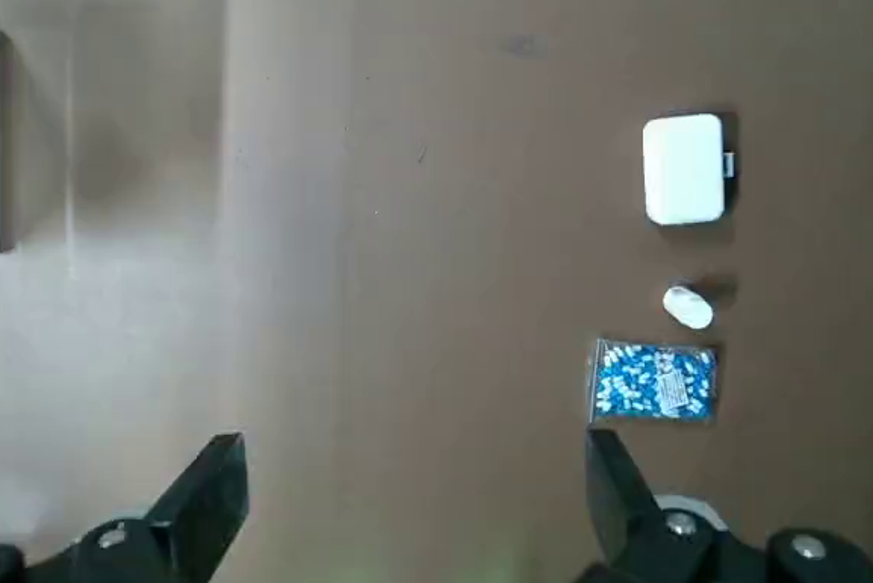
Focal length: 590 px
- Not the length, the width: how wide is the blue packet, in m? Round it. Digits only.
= 0.08
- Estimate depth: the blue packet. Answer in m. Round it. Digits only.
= 0.65
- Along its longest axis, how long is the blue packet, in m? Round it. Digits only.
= 0.14
